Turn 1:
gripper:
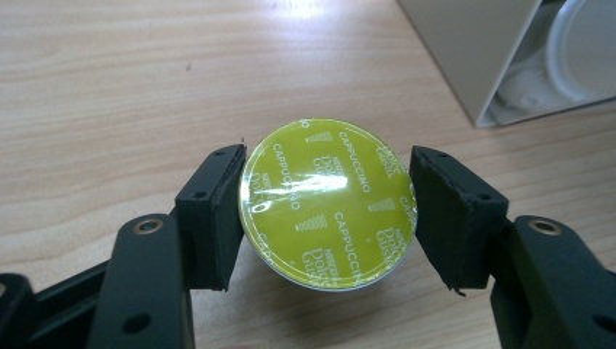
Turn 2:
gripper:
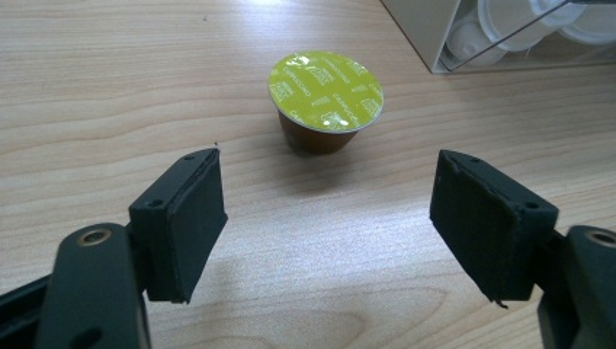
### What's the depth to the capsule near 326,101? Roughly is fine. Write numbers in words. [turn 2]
Five inches

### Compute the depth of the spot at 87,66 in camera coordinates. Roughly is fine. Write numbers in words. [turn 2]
Seven inches

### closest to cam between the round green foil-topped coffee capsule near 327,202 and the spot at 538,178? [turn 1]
The round green foil-topped coffee capsule near 327,202

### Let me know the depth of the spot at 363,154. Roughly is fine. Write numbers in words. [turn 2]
Seven inches

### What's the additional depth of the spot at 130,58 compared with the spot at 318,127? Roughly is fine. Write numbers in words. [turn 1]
Four inches

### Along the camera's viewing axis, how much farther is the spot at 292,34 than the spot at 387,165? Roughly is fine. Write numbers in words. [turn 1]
Four inches

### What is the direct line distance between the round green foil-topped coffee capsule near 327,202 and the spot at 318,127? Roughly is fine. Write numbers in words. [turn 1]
One inch

